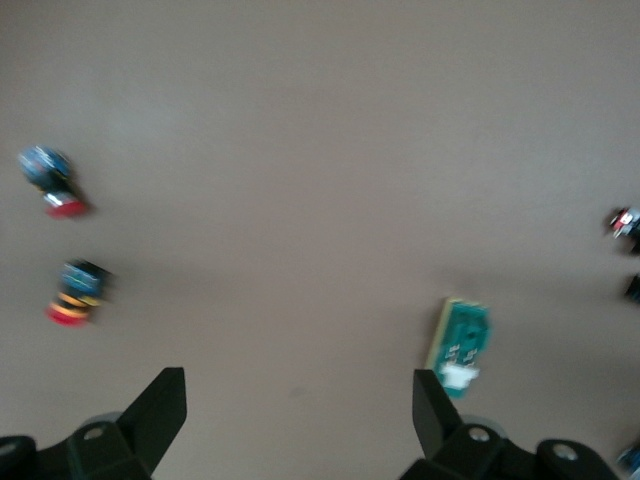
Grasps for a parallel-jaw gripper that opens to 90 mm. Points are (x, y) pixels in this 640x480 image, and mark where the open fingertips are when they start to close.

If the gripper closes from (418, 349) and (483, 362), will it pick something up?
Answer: Yes

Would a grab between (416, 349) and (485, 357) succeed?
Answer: Yes

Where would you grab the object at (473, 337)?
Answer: [[419, 338], [484, 358]]

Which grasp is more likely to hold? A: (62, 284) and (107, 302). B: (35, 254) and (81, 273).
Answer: A

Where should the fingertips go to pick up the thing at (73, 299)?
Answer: [[58, 282], [110, 307]]

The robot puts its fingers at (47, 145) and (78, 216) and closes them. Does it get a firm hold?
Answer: Yes

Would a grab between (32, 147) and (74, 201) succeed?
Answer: No

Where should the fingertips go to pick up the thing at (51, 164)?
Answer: [[38, 192], [77, 175]]

